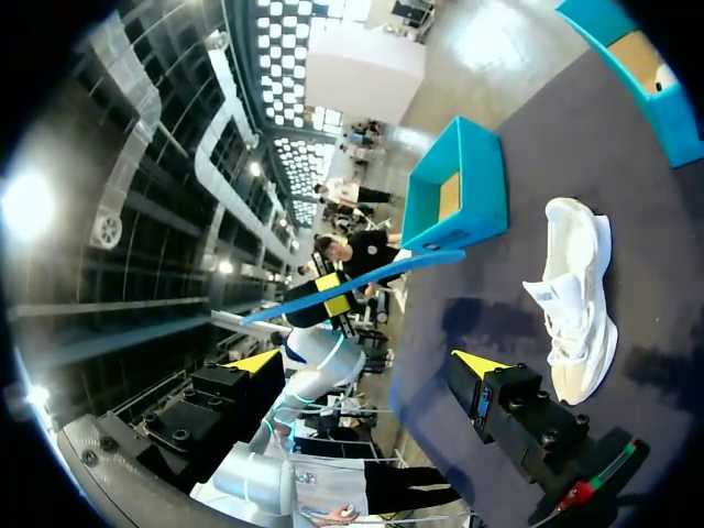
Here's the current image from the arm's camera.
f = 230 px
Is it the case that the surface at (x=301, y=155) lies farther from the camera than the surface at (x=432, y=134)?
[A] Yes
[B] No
[A]
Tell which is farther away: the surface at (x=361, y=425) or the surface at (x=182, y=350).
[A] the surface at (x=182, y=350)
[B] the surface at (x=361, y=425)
[A]
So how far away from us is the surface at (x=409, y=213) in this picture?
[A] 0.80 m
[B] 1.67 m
[A]
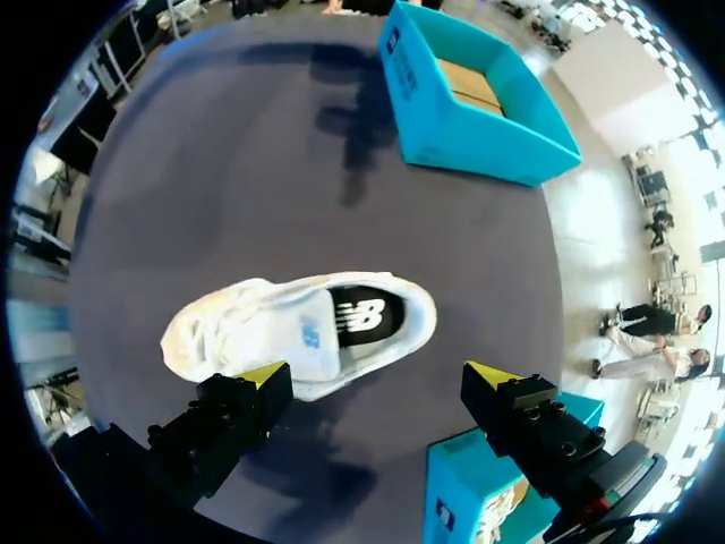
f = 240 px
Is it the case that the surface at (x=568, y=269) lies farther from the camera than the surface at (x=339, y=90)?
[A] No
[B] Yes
[B]
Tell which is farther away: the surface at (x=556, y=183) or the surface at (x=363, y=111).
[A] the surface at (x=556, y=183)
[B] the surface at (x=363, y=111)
[A]
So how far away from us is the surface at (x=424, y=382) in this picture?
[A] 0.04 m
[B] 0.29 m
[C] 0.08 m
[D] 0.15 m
[B]
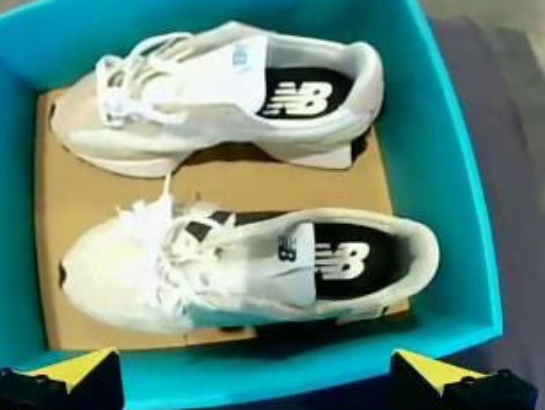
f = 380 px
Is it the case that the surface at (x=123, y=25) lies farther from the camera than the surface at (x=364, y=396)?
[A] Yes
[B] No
[B]
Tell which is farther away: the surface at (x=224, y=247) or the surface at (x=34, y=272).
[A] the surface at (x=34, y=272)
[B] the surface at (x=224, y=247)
[A]
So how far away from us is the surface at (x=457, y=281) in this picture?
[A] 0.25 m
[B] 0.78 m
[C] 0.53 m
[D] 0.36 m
[A]
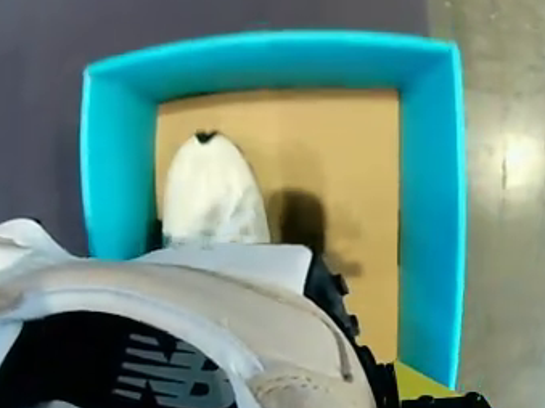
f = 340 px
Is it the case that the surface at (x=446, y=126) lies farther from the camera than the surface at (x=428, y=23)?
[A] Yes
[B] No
[B]
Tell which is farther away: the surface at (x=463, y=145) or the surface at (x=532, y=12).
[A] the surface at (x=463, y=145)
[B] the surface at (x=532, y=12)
[B]
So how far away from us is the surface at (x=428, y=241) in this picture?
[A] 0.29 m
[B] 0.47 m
[A]
